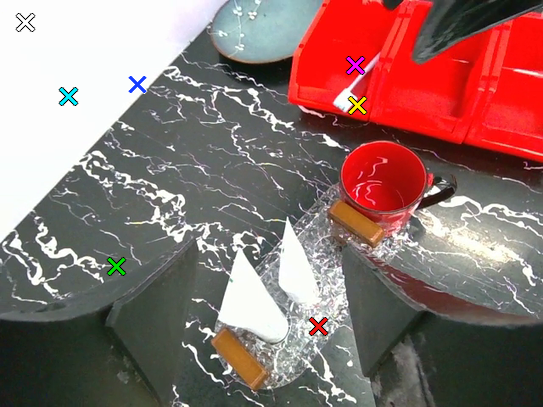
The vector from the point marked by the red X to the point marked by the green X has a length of 29.0 cm.
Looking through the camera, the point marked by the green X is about 44.5 cm away.
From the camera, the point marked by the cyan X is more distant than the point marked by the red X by 17.6 cm.
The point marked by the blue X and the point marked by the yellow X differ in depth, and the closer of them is the point marked by the yellow X.
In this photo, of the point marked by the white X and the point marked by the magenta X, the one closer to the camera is the point marked by the white X.
